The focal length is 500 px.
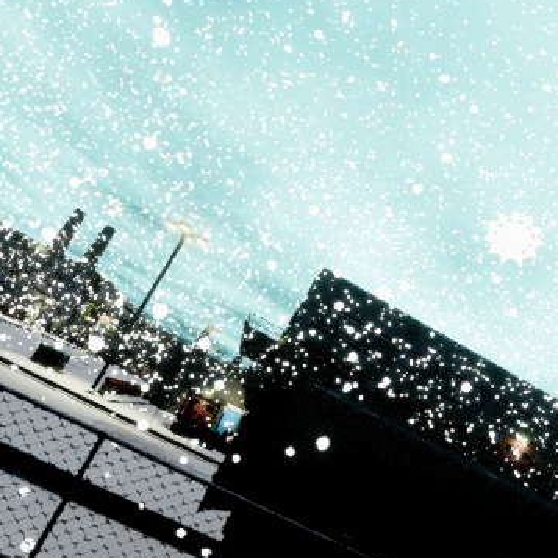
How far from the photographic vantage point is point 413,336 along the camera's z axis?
37590 millimetres

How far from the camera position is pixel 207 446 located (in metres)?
26.9

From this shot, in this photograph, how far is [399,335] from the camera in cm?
3773

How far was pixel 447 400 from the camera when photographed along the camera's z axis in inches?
1445

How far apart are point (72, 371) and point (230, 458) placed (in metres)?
29.5

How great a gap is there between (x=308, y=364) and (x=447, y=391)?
37.2 ft

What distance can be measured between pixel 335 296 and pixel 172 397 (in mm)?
16609

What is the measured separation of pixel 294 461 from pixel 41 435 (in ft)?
25.7

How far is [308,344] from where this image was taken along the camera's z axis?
3696 centimetres

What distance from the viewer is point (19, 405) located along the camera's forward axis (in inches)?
639

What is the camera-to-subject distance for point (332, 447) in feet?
23.7

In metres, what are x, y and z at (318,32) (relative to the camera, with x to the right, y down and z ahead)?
(0.71, -3.81, 8.67)

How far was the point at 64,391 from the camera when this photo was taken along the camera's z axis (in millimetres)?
23987

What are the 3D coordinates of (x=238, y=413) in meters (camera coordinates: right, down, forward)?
(-3.22, 11.51, 41.09)

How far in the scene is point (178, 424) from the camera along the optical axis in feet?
91.4

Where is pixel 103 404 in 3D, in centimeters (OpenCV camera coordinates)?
(-827, 630, 2479)

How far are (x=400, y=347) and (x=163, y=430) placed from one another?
61.5 feet

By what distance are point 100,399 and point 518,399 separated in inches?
1201
